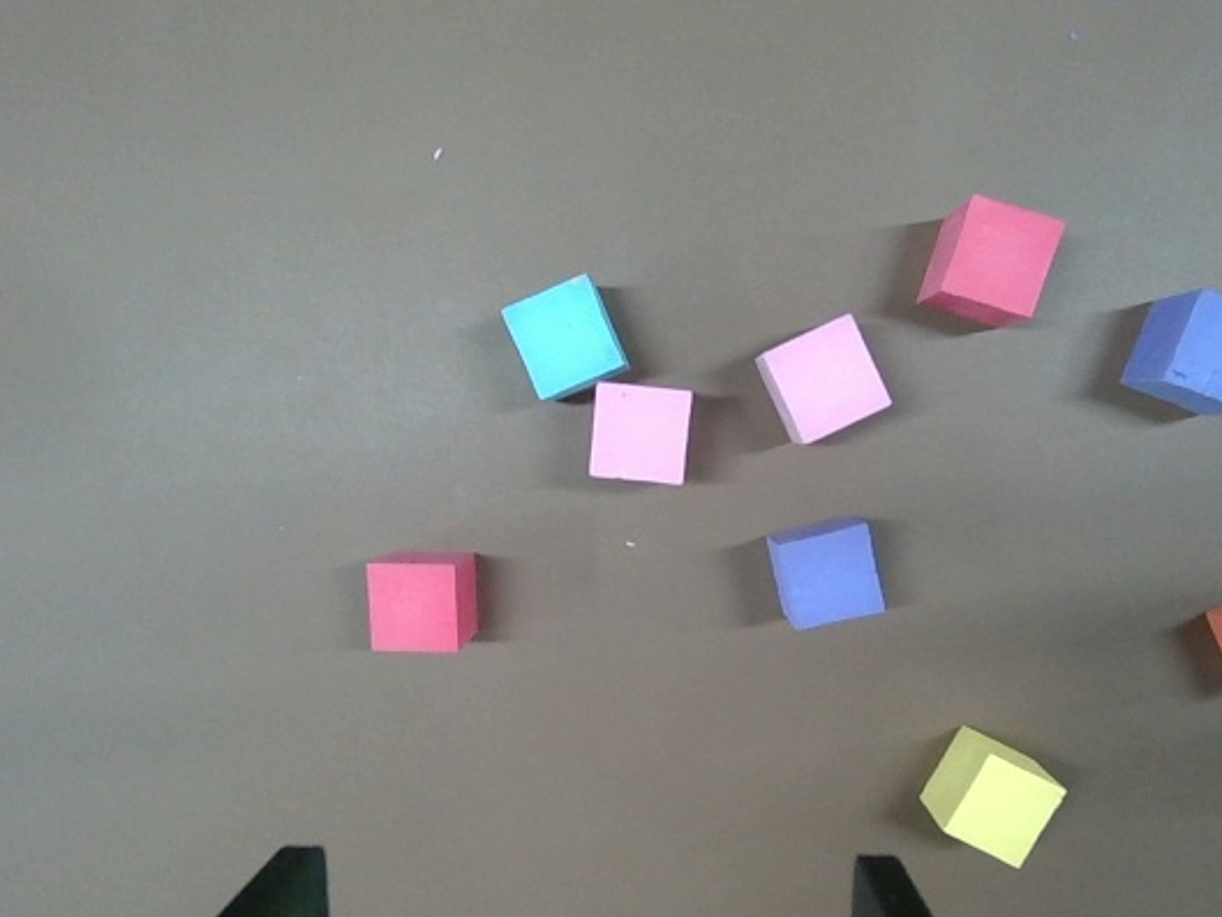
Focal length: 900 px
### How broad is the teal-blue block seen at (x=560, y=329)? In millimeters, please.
Somewhere near 58 millimeters.

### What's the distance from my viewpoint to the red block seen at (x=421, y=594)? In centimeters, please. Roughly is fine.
I'd say 59 centimeters.

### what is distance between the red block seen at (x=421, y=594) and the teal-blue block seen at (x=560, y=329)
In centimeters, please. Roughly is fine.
My estimate is 19 centimeters.

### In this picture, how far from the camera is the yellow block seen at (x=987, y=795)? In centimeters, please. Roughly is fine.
Approximately 60 centimeters.

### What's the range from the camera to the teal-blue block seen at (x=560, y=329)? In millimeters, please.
The camera is 558 millimeters from the teal-blue block seen at (x=560, y=329).

